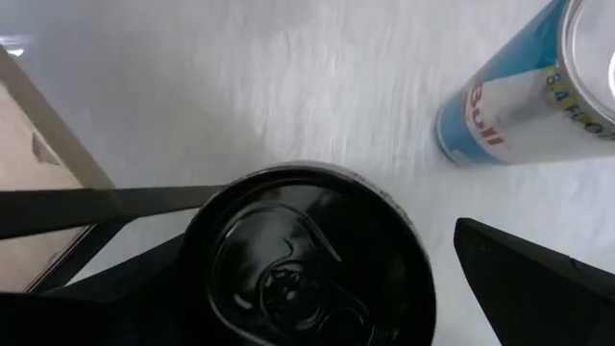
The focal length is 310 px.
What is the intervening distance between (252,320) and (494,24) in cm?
23.2

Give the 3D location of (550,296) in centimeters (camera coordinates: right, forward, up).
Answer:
(5.3, 6.8, -2.7)

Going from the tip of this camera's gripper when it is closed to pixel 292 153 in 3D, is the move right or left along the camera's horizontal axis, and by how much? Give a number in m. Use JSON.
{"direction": "left", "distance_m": 0.023}

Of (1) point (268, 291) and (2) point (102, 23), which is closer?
(1) point (268, 291)

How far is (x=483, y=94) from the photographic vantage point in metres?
0.12

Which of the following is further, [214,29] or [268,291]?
[214,29]

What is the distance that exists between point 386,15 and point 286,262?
0.20 meters

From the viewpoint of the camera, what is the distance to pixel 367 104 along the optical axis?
0.22 meters

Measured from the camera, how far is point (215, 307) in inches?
2.97

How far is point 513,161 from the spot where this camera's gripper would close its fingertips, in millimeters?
91

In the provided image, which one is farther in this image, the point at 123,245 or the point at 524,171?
the point at 123,245

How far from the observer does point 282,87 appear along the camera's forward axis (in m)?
0.23

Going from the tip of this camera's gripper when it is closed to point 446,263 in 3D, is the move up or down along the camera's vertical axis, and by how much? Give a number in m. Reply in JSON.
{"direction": "down", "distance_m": 0.040}

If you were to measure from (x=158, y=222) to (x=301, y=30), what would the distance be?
0.18 meters

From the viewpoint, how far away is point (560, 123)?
0.09 metres

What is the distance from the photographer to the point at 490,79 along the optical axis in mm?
119

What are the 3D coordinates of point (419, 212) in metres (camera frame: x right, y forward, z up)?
(0.074, 0.211, -0.025)

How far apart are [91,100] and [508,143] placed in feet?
0.96

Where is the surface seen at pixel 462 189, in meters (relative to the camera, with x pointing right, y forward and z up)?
(0.101, 0.206, -0.009)

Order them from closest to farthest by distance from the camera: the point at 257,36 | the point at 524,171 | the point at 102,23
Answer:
the point at 524,171, the point at 257,36, the point at 102,23

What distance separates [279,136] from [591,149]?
17.4 cm

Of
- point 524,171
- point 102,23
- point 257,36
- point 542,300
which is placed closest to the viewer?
point 542,300

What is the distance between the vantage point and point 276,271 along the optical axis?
0.08 meters

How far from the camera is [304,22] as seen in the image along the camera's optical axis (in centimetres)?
22.5

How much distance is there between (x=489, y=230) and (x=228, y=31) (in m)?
0.22

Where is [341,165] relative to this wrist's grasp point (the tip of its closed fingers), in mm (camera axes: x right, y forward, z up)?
(12, 110, 26)

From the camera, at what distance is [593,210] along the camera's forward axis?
0.19m
